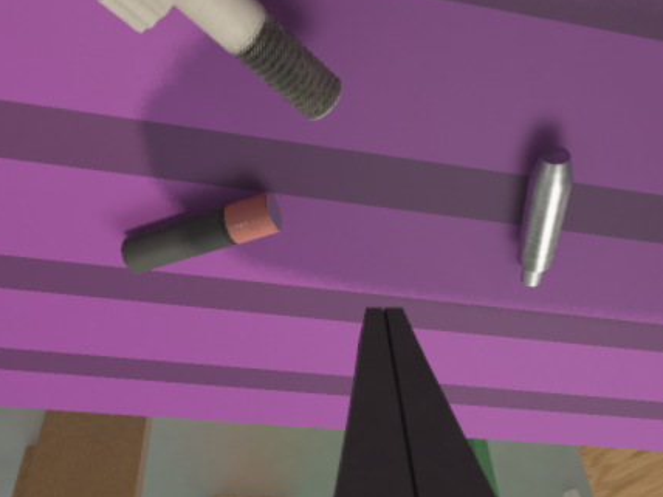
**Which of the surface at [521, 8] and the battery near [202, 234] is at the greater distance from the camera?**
The battery near [202, 234].

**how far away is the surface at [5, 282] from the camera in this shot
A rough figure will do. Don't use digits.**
Seven inches.

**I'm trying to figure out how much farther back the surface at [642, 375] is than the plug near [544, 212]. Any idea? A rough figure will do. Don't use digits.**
Four inches.

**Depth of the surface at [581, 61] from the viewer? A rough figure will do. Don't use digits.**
Five inches.

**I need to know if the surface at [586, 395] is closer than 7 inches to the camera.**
No.

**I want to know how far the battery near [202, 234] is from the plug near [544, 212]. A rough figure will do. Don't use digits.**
Three inches.

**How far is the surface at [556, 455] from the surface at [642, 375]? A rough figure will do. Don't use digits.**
One hundred seven inches.

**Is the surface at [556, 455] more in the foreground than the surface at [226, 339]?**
No.

